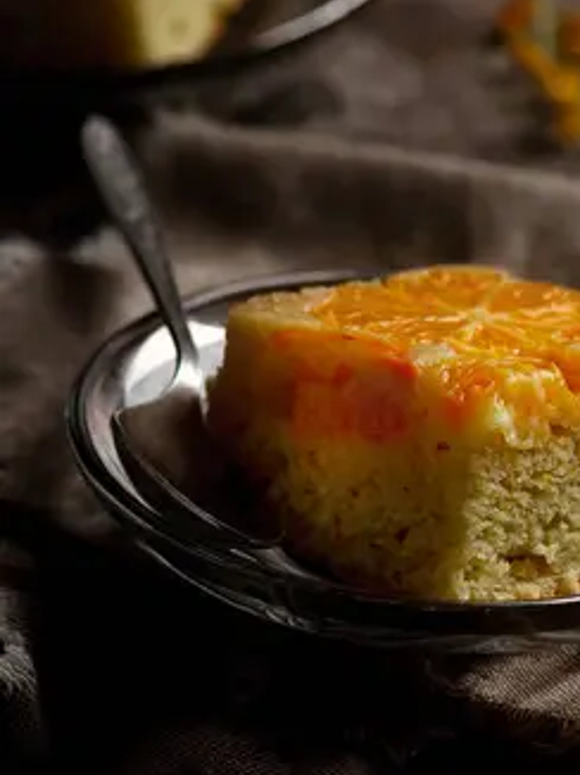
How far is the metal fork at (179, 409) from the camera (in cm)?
84.1
